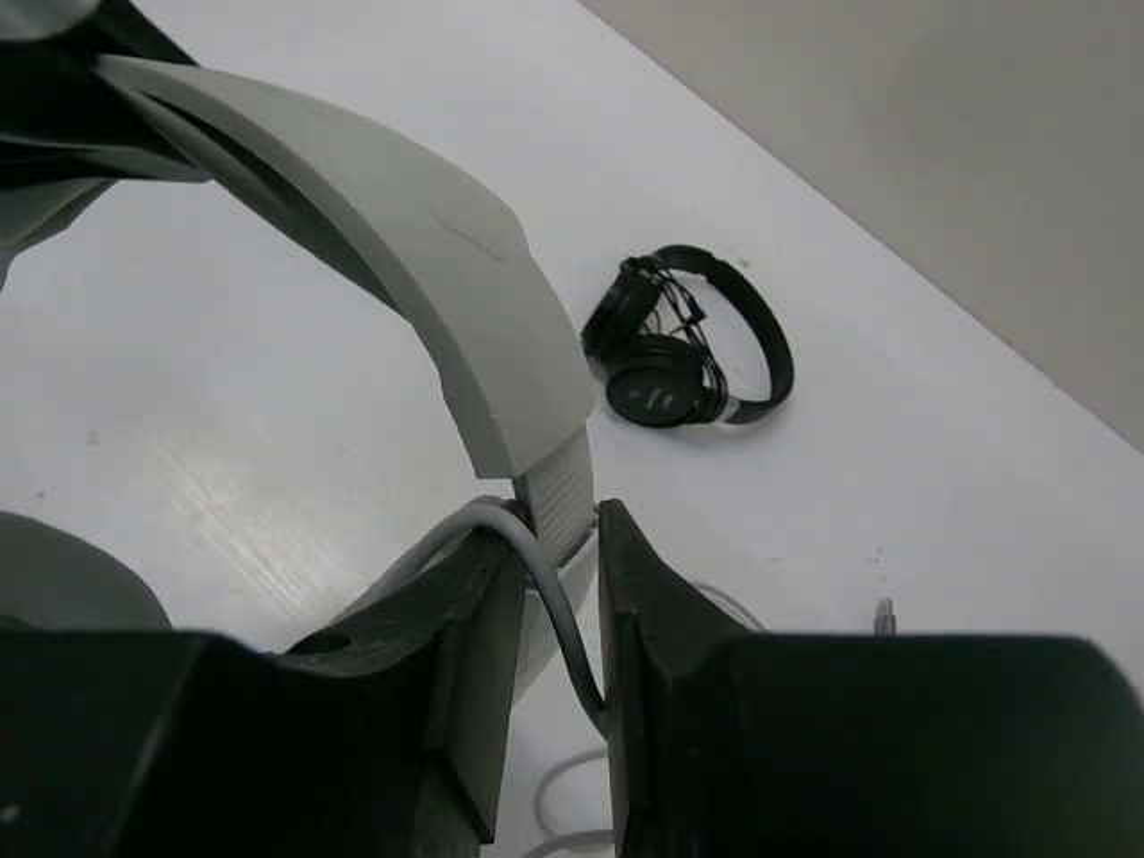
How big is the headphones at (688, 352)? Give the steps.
Real size ≈ 13.2 cm
Edge pixels: (645, 257), (720, 421)
Apparent size = √((720 − 645)² + (421 − 257)²) = 180 px
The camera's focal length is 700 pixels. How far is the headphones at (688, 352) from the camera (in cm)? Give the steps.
Distance from the camera = focal length × real size / apparent size = 700 × 13.2 / 180 = 51.3 cm
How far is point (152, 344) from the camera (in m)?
0.449
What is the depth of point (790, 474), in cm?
52.6
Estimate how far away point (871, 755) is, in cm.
3.2
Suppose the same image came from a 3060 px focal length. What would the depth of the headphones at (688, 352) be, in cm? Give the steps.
Distance from the camera = focal length × real size / apparent size = 3060 × 13.2 / 180 = 224.4 cm
